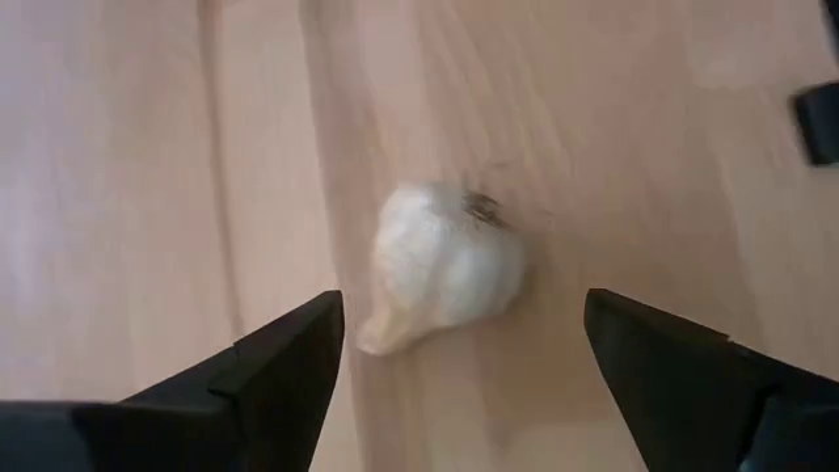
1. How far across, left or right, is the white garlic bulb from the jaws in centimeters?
It's 0.6 cm to the left.
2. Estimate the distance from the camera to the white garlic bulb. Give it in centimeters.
It's roughly 11.4 cm from the lens.
